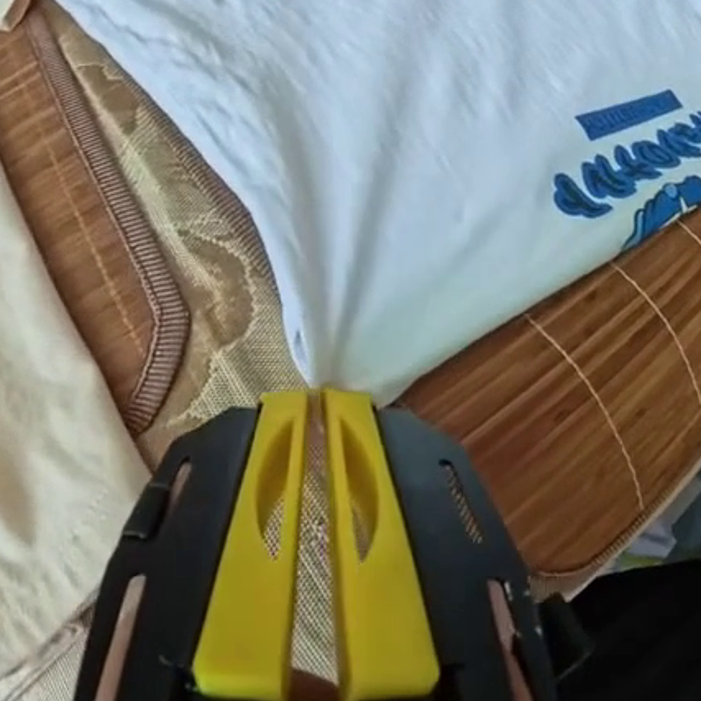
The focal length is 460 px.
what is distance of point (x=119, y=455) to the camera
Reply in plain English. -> Approximately 16.4 cm.
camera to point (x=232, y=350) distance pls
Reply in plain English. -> I'd say 19.4 cm.
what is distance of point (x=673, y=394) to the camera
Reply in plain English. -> The depth is 20.8 cm.
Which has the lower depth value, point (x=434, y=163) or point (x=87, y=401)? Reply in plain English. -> Pretty sure it's point (x=87, y=401).
